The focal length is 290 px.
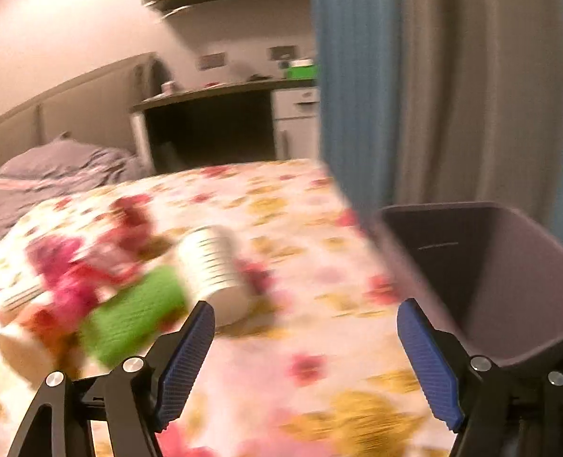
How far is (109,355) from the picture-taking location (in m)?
0.208

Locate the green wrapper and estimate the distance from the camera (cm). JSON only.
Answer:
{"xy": [136, 316], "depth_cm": 24.0}

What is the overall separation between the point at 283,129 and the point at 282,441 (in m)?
1.371

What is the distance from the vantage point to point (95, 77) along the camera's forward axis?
1.453 metres

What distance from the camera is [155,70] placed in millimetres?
1556

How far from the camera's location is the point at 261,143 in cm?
154.6

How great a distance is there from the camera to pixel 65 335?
21.9 centimetres

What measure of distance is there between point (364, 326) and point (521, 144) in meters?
0.320

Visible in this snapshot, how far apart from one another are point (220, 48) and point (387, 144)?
1.593m

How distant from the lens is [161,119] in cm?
149.9

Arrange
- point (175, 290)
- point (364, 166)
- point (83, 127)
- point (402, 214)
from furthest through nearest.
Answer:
point (83, 127), point (364, 166), point (402, 214), point (175, 290)

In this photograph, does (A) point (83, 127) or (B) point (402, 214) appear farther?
(A) point (83, 127)

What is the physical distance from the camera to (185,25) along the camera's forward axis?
4.930 ft

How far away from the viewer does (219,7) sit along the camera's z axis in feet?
4.810

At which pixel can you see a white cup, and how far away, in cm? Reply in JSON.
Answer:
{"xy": [216, 269], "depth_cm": 24.7}

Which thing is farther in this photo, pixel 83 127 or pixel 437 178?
pixel 83 127

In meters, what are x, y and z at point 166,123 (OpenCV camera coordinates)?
(-0.687, -0.615, 1.566)

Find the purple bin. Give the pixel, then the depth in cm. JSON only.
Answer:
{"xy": [511, 283], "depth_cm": 31.8}

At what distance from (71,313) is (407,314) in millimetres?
293

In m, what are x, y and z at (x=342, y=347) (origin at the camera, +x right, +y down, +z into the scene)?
(0.049, 0.098, 0.225)
